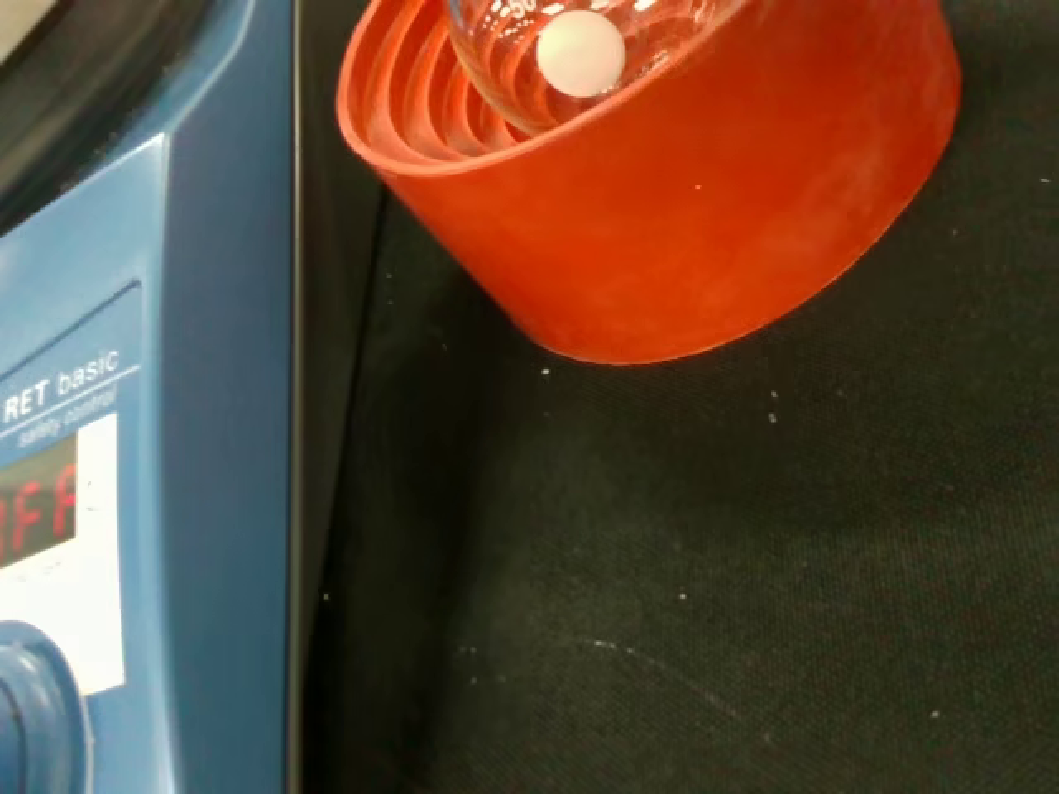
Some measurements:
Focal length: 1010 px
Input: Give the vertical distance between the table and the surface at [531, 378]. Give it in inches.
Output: 0.0 inches
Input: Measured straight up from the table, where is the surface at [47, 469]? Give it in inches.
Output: 1.9 inches
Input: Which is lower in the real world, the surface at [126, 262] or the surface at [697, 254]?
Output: the surface at [697, 254]
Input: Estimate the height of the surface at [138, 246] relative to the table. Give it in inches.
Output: 2.3 inches
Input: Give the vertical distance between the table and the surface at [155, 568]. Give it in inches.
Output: 1.7 inches
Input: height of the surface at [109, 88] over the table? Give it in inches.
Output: 2.5 inches
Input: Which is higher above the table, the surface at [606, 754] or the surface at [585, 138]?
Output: the surface at [585, 138]
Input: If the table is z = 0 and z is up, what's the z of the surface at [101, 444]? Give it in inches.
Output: 1.9 inches
